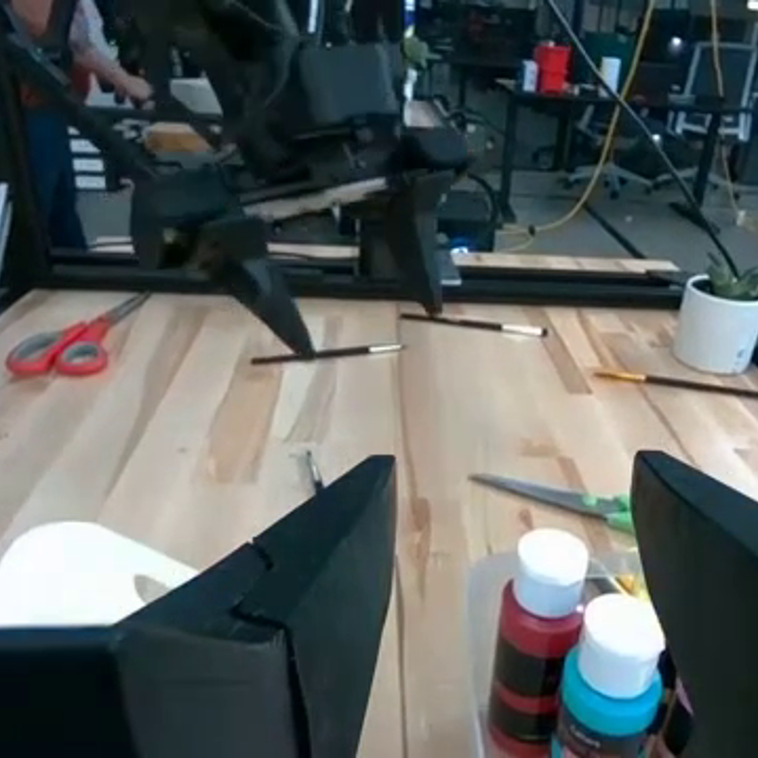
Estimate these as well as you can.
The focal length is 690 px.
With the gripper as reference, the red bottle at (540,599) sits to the right.
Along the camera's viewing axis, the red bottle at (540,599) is two hundred forty-seven millimetres out.
